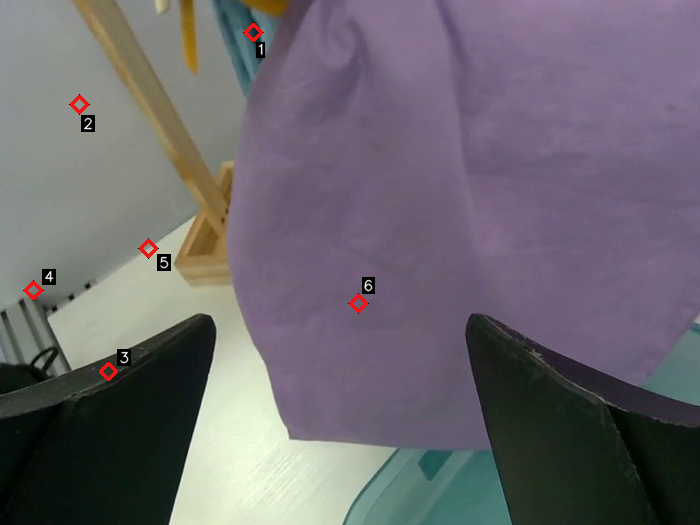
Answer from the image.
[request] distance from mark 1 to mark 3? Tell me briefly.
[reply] Close to 34.0 centimeters.
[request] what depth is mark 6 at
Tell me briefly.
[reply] Depth: 24.1 centimeters.
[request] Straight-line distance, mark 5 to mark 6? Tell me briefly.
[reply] ~58.7 centimeters
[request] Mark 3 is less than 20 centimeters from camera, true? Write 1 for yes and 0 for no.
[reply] 1
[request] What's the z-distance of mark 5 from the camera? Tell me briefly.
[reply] 71.5 centimeters or so.
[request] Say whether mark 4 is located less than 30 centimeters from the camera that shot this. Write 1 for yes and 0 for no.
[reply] 0
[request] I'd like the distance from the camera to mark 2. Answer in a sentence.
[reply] It's about 62.6 centimeters away.
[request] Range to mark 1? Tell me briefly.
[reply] 35.3 centimeters or so.
